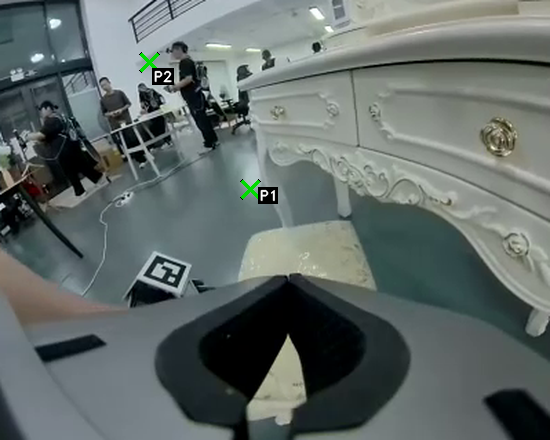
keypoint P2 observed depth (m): 4.2
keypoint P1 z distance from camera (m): 1.6
